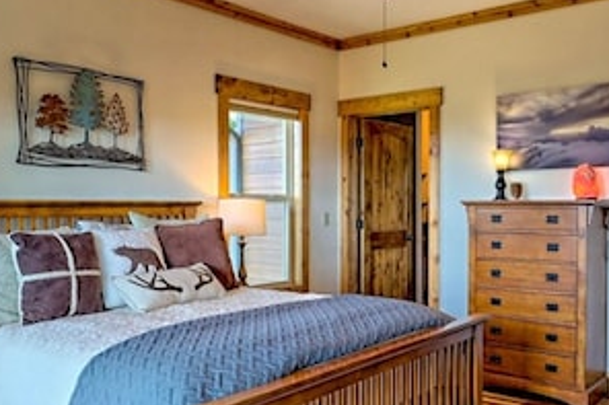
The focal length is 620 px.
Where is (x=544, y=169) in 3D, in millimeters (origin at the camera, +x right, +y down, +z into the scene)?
(1689, -228, 4240)

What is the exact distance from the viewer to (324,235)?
533 centimetres

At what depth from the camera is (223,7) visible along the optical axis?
4.52 m

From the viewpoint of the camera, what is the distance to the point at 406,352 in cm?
239

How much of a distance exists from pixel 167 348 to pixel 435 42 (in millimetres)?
3620

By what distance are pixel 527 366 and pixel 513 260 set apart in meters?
0.69

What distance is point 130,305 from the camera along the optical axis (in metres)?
2.92

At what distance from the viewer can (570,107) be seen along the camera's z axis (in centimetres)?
412

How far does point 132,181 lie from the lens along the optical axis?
4033mm

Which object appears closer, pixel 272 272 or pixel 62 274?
pixel 62 274

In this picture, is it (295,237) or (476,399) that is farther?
(295,237)

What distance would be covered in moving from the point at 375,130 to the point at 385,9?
4.34 ft

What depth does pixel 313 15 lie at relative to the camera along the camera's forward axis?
4767 mm

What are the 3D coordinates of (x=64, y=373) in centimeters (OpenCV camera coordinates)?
(-79, 57, 216)

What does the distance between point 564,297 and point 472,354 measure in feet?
3.81

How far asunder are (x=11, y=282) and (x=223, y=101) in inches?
85.9

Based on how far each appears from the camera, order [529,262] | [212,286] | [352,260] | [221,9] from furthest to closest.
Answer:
[352,260] → [221,9] → [529,262] → [212,286]

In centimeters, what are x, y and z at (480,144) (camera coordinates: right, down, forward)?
(133, -43, 459)

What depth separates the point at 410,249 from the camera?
614 centimetres

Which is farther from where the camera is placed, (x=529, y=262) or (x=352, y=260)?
(x=352, y=260)

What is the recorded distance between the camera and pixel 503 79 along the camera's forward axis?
4.47 meters

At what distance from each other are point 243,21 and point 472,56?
172 centimetres

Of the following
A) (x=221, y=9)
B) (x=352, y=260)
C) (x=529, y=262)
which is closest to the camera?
(x=529, y=262)
